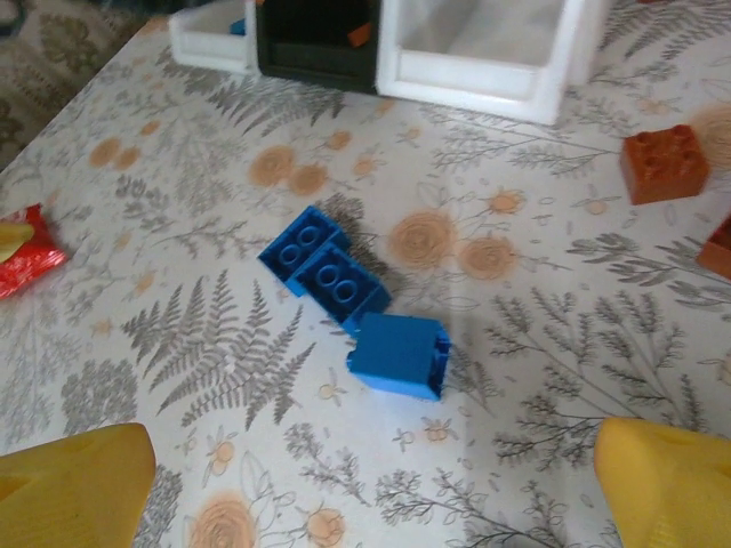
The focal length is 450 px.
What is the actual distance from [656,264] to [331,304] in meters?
0.166

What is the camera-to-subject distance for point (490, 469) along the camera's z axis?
0.200 meters

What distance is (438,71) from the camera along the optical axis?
274 millimetres

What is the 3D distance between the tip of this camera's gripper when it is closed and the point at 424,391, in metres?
0.117

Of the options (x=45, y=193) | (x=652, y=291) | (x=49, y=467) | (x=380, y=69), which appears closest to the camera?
(x=49, y=467)

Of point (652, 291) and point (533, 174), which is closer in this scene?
point (652, 291)

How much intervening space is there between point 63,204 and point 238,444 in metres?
0.326

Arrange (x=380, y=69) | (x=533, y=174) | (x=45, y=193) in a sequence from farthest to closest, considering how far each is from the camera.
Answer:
(x=45, y=193) → (x=380, y=69) → (x=533, y=174)

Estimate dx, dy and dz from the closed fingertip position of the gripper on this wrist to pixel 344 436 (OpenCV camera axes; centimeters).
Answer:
(-1.4, 4.8, 13.6)

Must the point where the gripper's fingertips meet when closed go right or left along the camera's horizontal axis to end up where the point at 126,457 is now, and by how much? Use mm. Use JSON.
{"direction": "left", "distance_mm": 48}

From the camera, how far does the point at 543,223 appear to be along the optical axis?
248 mm

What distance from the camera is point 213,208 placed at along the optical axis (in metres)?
0.348

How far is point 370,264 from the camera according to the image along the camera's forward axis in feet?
0.900

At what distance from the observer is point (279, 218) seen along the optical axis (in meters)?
0.319

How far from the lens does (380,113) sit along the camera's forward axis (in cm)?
33.4

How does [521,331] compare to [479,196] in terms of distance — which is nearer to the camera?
[521,331]

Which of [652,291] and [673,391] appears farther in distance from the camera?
[652,291]

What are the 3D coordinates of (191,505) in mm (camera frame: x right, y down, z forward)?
(-96, 125, 239)

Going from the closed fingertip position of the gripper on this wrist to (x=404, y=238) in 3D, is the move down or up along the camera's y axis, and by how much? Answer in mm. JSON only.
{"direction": "up", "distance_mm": 57}

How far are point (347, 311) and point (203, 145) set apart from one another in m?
0.241

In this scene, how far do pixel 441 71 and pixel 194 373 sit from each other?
24.3 cm

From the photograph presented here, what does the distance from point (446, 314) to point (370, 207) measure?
3.69 inches

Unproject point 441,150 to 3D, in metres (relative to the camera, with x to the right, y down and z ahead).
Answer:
(0.048, -0.082, 0.298)

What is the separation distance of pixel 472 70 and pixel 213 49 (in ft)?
0.816

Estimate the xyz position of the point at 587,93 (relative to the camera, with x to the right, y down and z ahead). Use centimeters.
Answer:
(13.8, -11.4, 27.9)

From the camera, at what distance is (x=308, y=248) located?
271 mm

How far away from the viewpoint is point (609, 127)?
0.262m
